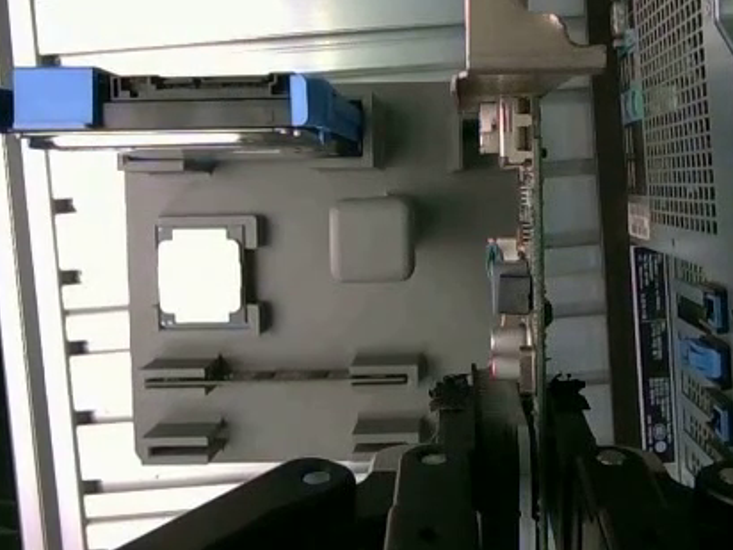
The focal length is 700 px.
How wide is the square metal CPU socket located at 200,250 where the fingers would close on it in centimetres? Roughly is fine. Leave out the unit.
5

Find the distance between the square metal CPU socket located at 200,250 and the camera. In centimetres, please. Roughly is fine. Leave out the unit.
37

